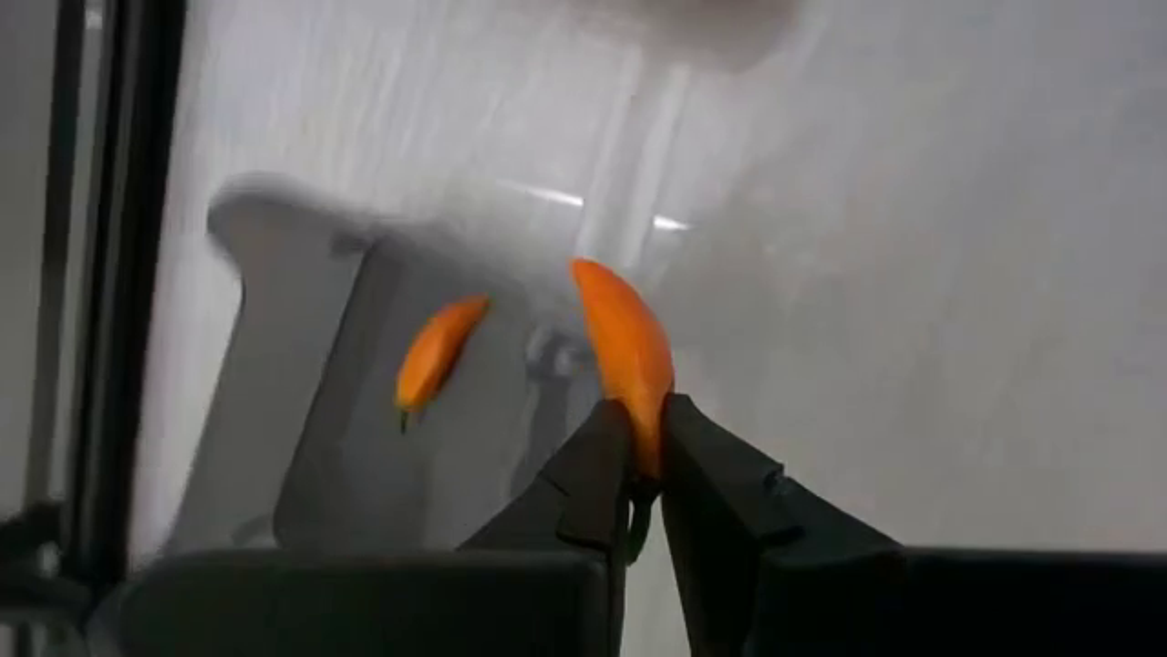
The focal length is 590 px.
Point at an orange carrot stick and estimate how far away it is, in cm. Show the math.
Location: (624, 358)
Endpoints: (599, 373), (670, 354)
Size in the image = √((670 − 599)² + (373 − 354)²) = 73 px
Real size ≈ 1.4 cm
Distance from the camera = focal length × real size / size in the image = 590 × 1.4 / 73 = 11.3 cm
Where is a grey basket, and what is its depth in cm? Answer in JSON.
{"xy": [347, 420], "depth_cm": 27.2}
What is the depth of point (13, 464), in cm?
31.4
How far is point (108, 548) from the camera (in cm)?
30.3
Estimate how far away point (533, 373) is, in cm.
25.0
